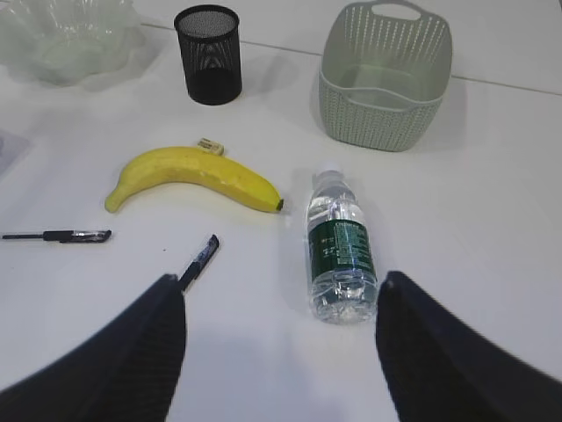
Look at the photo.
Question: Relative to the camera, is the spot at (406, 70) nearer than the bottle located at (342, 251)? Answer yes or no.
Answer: no

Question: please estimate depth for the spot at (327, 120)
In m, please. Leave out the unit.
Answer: 0.55

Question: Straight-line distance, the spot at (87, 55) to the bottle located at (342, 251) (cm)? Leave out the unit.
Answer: 48

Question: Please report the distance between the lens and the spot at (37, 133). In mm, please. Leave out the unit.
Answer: 567

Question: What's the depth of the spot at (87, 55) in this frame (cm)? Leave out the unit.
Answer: 62

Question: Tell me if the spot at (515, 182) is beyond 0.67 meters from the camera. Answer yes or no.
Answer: no

